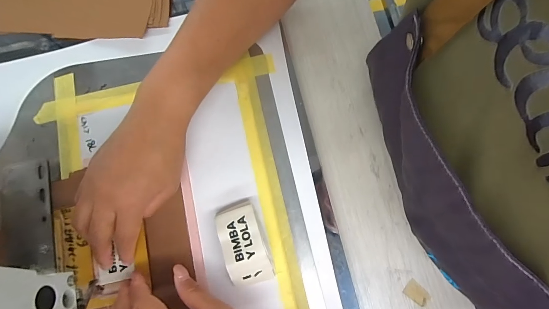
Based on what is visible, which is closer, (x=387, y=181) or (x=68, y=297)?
(x=68, y=297)

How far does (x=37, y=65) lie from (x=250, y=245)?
13.28 inches

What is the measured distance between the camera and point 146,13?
0.368 metres

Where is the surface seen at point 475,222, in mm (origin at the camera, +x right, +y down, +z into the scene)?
(125, 42, 182)

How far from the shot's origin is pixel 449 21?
0.194 meters

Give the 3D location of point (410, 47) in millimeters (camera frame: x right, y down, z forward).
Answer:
(102, -81, 220)

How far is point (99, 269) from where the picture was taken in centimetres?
30.1

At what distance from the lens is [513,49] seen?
170 mm

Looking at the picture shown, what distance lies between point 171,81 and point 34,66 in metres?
0.221

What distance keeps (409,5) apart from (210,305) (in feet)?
0.953

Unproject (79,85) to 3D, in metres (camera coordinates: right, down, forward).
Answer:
(-0.232, -0.082, 0.347)

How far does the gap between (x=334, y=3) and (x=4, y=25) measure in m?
0.411

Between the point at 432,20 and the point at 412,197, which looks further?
the point at 412,197

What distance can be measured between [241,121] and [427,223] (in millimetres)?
208

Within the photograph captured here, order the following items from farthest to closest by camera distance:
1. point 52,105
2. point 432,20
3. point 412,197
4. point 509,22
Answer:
point 52,105 > point 412,197 > point 432,20 > point 509,22

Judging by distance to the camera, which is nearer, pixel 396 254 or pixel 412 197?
pixel 412 197

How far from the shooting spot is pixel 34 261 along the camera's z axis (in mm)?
293

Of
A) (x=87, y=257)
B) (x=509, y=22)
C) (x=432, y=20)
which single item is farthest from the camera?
(x=87, y=257)

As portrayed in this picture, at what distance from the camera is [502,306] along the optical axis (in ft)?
0.670

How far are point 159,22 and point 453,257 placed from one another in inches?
15.22

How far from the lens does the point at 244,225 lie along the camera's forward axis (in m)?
0.284

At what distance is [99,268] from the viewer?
301 mm

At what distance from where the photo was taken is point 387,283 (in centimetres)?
30.5
